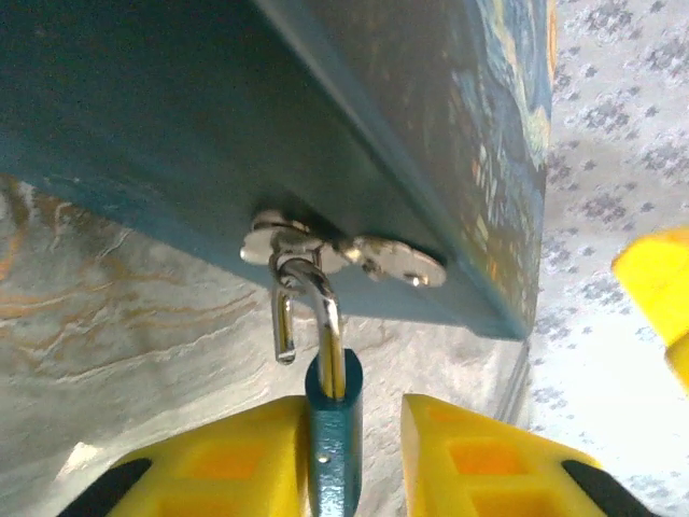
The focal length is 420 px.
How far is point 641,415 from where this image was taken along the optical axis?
551 mm

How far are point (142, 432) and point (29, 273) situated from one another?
46 millimetres

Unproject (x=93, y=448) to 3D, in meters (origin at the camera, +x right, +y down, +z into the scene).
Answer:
(-0.054, 0.041, 0.091)

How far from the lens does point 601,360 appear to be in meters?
0.555

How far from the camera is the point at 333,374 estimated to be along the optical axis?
0.219ft

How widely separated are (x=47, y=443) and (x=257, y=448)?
0.156 feet

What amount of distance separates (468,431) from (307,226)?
0.045 m

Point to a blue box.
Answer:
(268, 108)

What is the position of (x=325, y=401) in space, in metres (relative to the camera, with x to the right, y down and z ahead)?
(-0.003, 0.023, 0.069)

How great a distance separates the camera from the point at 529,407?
2.006 feet

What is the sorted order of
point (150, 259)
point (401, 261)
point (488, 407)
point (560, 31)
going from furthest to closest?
point (560, 31) > point (488, 407) > point (150, 259) > point (401, 261)

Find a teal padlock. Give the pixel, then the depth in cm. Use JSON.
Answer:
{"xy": [333, 436], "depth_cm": 7.0}

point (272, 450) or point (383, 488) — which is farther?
point (383, 488)

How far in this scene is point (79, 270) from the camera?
0.088 metres

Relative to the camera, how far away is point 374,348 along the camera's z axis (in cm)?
20.3

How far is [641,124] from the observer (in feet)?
1.557

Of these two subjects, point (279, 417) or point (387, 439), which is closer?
point (279, 417)

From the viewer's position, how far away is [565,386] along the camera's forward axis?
0.587 m
